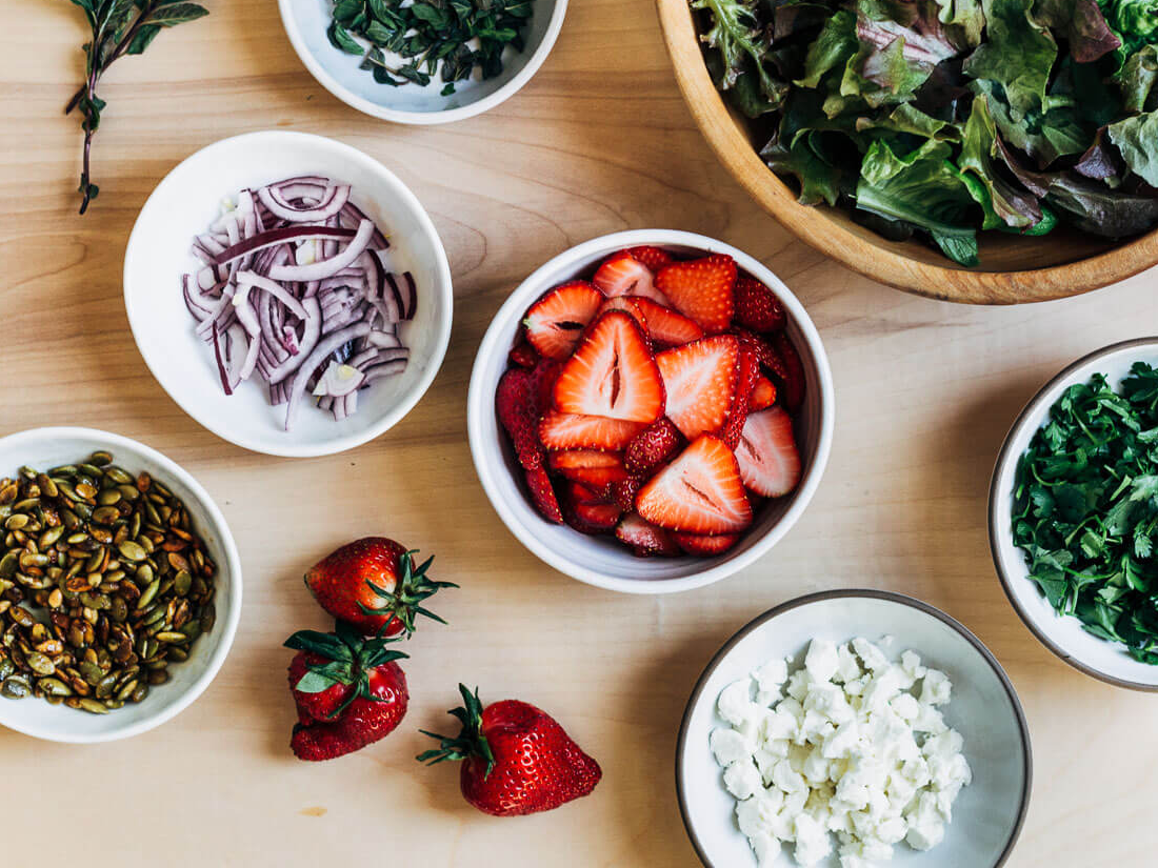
Could a parallel gripper set to 9 cm close around the white bowl of sliced red onion at (288, 293)? Reply YES or NO.
=> NO.
What's the camera depth reading for the white ceramic bowl at (603, 547), in cm? Round it. Just the number.
=> 45
What would you say the width of the white bowl of sliced strawberries at (652, 409) is, in cm? Round it. Just the number.
=> 12
Find the distance between the white bowl of pumpkin seeds at (73, 584) and the white bowl of sliced strawberries at (652, 409). (Unit: cm) Round it. Just the number.
=> 21
How wide is the white ceramic bowl at (603, 547), so I know how far to open the claw, in cm? Round it. Just the number.
=> 12
